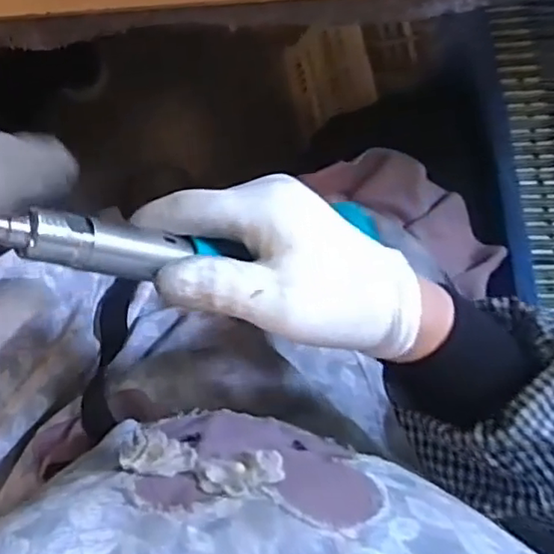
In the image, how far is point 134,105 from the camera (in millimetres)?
890

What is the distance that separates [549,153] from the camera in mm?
620

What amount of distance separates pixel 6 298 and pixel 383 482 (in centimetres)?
16.5

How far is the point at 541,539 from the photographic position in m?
0.350

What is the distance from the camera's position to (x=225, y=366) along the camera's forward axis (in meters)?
0.439

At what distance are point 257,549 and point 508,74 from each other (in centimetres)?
52.7

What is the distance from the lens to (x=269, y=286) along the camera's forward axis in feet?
0.891

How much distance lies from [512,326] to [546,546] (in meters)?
0.097

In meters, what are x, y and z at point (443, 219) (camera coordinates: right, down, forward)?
(0.128, -0.056, 0.536)

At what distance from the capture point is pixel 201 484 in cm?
25.8

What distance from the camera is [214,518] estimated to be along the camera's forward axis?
0.782ft

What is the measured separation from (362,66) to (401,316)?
0.482m

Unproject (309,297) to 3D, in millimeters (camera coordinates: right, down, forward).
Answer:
(10, 5, 276)

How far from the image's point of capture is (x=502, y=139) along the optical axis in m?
0.563

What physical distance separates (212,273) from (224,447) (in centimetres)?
8.1

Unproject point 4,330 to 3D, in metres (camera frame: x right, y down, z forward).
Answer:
(-0.106, 0.021, 0.219)

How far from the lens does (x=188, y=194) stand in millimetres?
277
